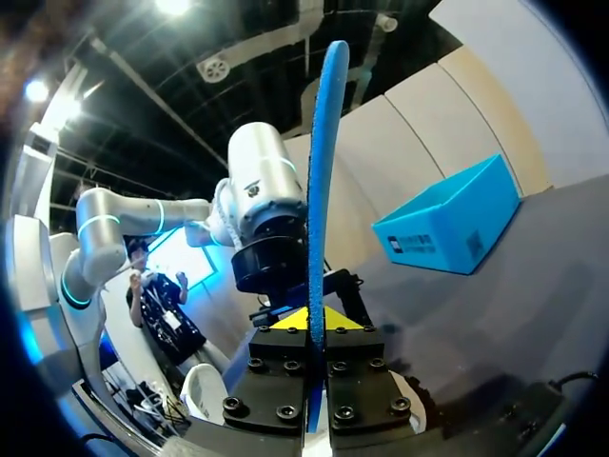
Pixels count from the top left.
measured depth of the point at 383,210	1872 millimeters.
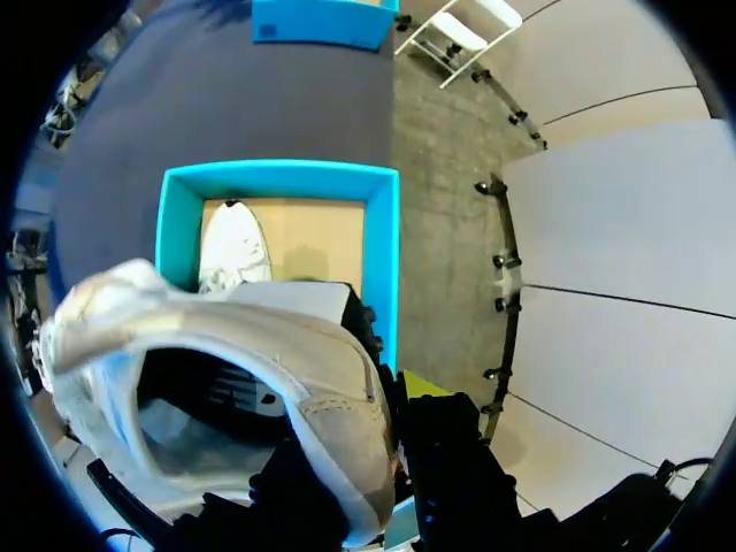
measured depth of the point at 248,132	324 millimeters.
